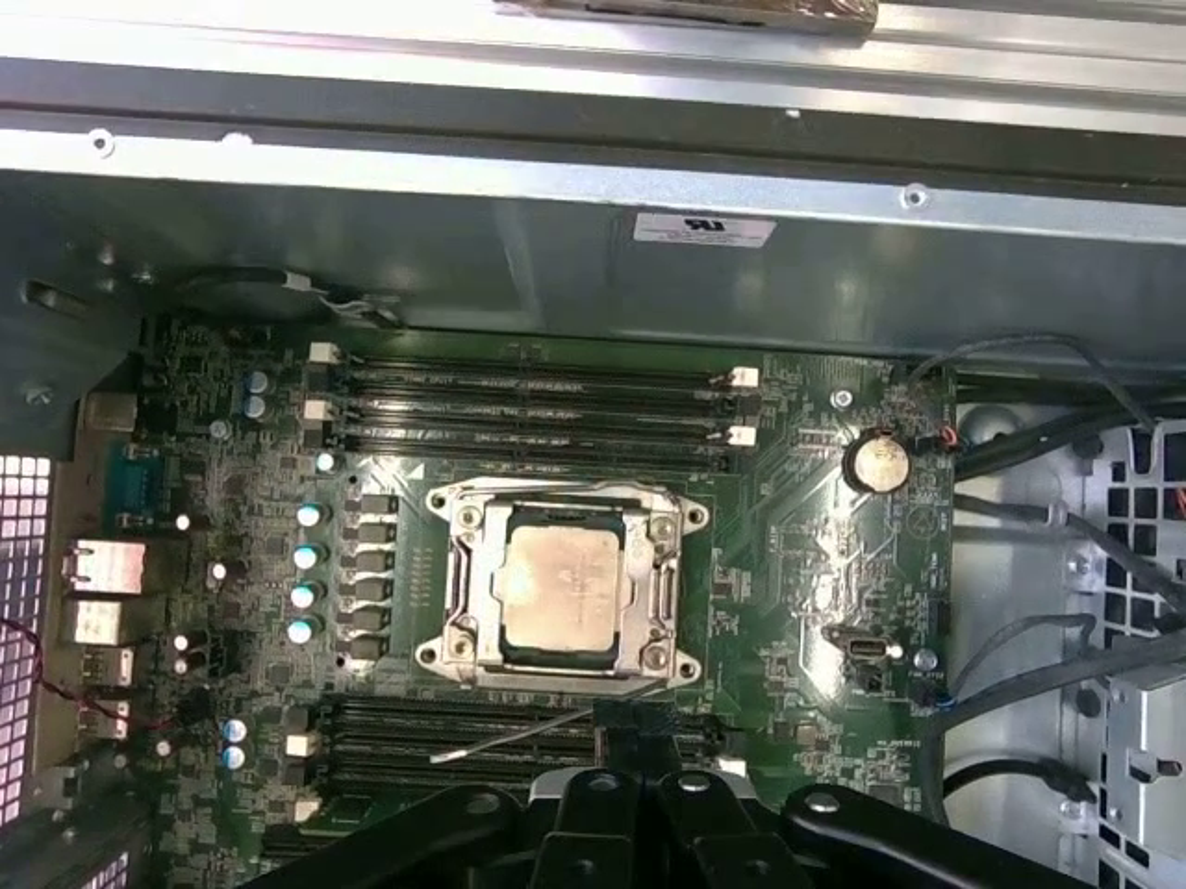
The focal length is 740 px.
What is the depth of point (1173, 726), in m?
0.189
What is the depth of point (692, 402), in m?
0.271
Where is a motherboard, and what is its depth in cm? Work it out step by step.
Position in the image: (427, 541)
Endpoints: (156, 603), (947, 621)
Span in pixels = sqrt((947 - 156)^2 + (621 - 603)^2) = 791 px
Real span: about 29.0 cm
Distance = focal length * real span / span in pixels = 740 * 29.0 / 791 = 27.1 cm
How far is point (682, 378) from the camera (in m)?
0.271
